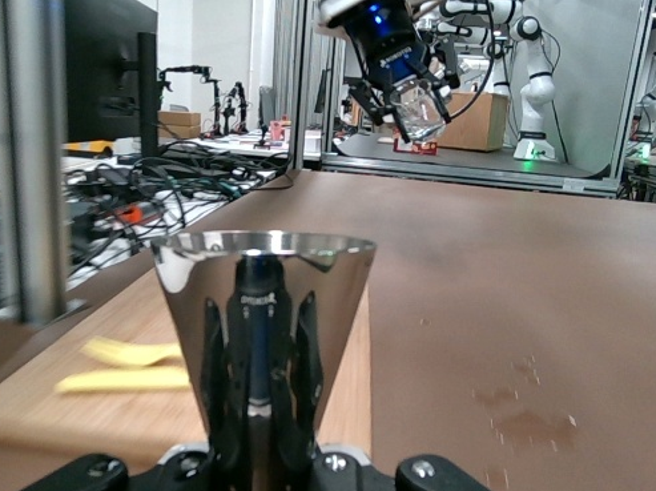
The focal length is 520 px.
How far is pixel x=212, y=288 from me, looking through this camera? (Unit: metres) 0.098
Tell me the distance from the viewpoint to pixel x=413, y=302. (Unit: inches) 22.4
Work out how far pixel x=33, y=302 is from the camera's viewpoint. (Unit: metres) 0.416
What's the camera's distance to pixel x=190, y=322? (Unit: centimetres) 10.3
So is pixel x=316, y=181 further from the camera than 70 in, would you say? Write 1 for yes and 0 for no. 0
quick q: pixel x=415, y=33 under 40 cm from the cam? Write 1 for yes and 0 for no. 0
